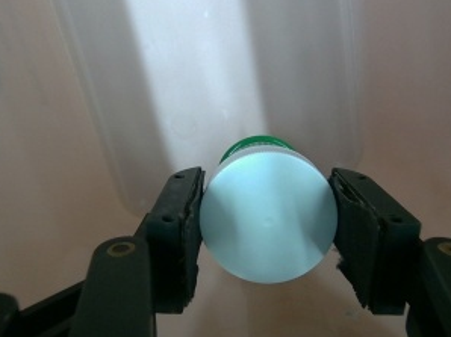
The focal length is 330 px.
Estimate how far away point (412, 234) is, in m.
0.07
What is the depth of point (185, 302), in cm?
7.6
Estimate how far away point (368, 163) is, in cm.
19.0
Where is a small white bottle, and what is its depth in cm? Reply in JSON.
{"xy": [265, 233], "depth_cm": 8.8}
